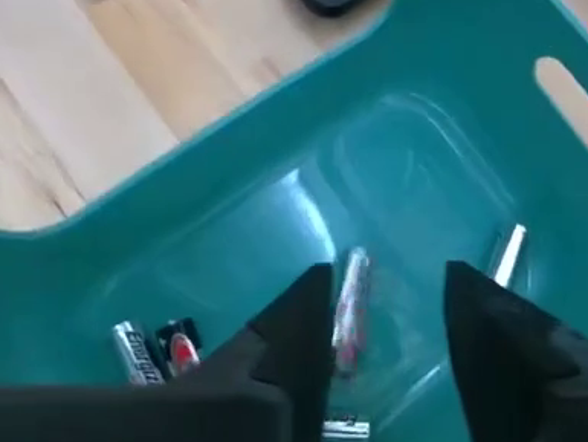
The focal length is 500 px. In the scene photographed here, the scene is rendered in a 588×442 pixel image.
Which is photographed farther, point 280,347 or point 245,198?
point 245,198

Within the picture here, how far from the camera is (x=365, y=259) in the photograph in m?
0.204

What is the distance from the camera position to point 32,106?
21.4 centimetres

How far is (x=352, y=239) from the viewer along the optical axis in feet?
0.684

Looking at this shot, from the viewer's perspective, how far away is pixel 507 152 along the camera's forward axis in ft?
0.633

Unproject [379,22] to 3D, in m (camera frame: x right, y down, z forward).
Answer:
(0.030, -0.069, 0.167)

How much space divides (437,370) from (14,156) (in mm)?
194

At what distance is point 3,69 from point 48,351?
0.399 ft

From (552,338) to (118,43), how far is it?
21.1 cm

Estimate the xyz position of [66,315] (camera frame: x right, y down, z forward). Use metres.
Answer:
(-0.081, 0.034, 0.186)

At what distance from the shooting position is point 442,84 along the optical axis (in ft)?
0.660

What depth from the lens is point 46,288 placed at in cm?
17.2

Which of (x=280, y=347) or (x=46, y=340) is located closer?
(x=280, y=347)

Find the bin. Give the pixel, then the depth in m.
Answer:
(26, 283), 0.161 m

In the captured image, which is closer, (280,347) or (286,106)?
(280,347)

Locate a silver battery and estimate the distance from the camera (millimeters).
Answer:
(350, 295), 199 millimeters

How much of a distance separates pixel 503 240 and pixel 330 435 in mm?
104

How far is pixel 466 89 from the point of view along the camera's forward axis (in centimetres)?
19.1

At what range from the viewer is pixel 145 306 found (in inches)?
7.93
